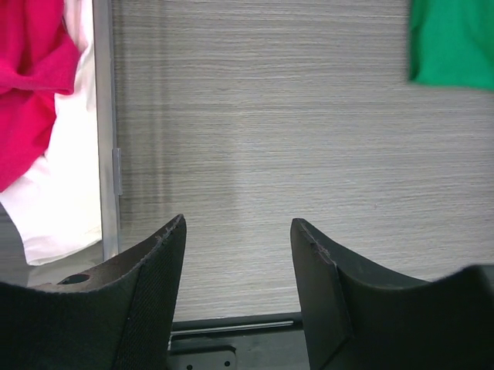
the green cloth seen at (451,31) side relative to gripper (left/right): right
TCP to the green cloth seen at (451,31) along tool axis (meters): 0.27
